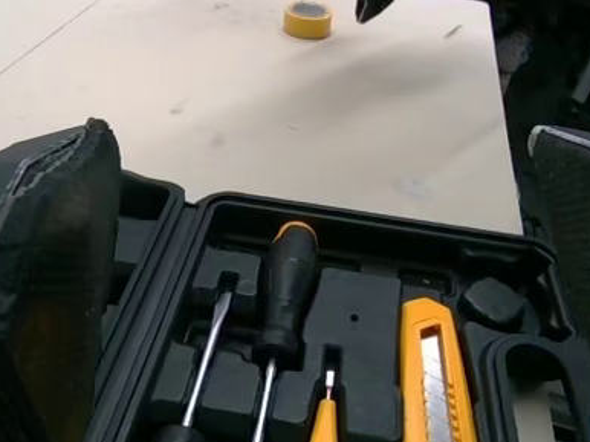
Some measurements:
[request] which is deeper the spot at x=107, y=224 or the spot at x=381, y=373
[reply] The spot at x=381, y=373 lies farther out.
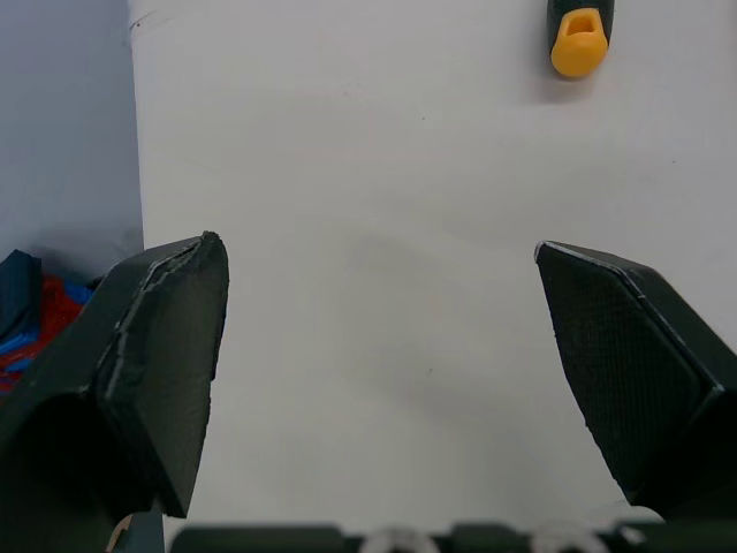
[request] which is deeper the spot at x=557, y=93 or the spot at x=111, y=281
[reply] The spot at x=557, y=93 lies farther out.
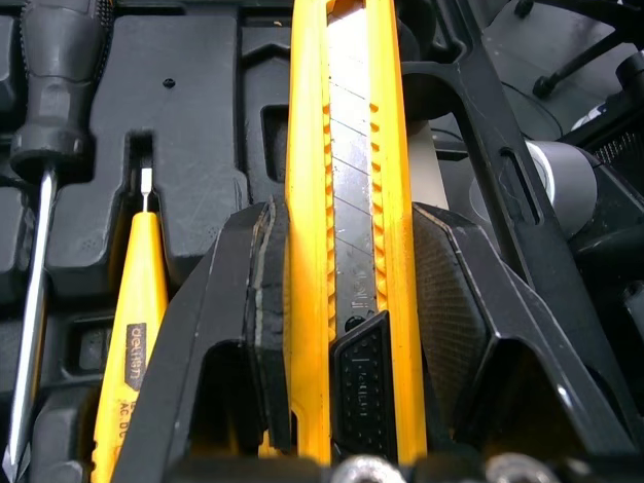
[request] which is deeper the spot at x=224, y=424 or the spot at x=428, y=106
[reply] The spot at x=428, y=106 lies farther out.
